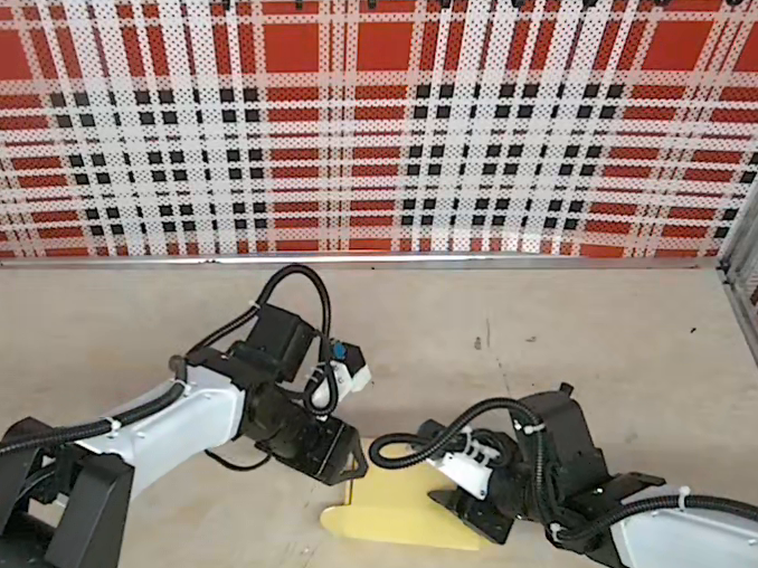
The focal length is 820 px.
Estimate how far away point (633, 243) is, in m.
1.259
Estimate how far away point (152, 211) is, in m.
1.229
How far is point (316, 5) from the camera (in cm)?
96.6
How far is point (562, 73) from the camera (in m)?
1.043
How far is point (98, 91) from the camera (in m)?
1.054
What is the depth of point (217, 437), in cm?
69.1
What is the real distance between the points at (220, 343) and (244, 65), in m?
0.417
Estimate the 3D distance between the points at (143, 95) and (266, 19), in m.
0.193
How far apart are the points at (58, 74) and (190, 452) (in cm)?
61.1
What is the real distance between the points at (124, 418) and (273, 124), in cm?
62.0
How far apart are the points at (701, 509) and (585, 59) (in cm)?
64.9
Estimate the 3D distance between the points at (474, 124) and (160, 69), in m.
0.423
